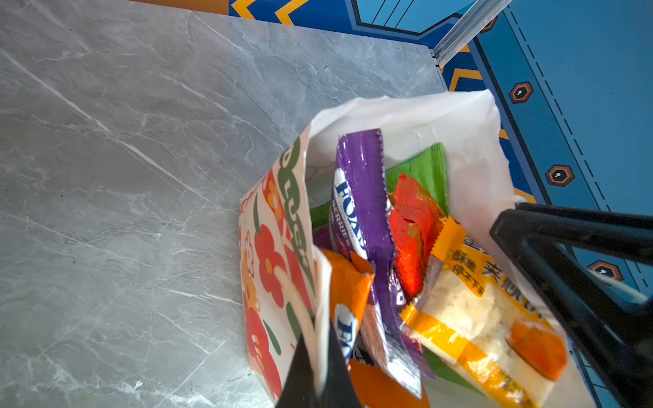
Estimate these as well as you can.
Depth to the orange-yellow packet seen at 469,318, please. 0.13 meters
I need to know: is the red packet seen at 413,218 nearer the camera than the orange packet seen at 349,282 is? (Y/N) N
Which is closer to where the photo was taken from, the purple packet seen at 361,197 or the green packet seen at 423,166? The purple packet
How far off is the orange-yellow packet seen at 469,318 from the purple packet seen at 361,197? 0.09 meters
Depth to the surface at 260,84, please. 0.41 meters
